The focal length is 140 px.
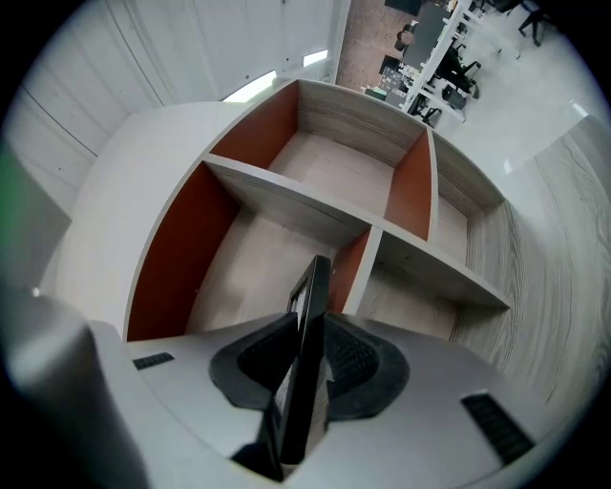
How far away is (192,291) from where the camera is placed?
0.662 feet

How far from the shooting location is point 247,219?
0.824 ft

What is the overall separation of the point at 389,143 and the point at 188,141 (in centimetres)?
53.7

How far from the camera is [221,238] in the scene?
0.234m

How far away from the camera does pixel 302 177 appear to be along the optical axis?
27.5 centimetres

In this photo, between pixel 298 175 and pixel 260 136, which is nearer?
pixel 260 136

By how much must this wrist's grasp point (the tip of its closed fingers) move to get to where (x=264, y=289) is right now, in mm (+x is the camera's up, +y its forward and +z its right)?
(-22, 120, -63)

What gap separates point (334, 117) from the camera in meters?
0.241

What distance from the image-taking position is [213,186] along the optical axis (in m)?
0.167

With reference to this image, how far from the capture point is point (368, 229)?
13.0cm

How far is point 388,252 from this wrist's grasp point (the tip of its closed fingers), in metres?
0.125

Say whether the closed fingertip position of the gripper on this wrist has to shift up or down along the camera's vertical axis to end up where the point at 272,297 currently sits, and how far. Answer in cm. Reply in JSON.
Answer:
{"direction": "down", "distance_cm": 3.4}

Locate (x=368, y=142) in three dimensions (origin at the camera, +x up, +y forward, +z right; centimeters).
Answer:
(22.3, 26.5, 13.3)

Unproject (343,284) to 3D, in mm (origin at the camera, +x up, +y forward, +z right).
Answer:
(-39, 136, 35)

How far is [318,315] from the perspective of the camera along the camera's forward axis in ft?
0.343

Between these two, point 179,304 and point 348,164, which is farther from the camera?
point 348,164

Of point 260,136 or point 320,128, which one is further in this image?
point 320,128

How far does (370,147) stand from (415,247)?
0.270 meters

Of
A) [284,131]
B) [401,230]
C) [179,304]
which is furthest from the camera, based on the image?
[284,131]

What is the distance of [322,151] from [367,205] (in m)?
0.160

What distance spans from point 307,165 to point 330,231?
0.183 m

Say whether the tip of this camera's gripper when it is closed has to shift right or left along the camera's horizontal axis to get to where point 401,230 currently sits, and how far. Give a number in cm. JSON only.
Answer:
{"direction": "right", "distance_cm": 9.5}

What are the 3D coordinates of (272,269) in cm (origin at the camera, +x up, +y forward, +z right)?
(-4.3, 23.4, -5.8)

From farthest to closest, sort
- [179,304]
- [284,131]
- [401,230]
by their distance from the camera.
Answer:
1. [284,131]
2. [179,304]
3. [401,230]

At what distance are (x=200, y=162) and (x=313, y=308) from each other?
19.2 centimetres

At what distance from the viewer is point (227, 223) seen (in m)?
0.235

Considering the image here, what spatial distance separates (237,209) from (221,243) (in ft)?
0.222
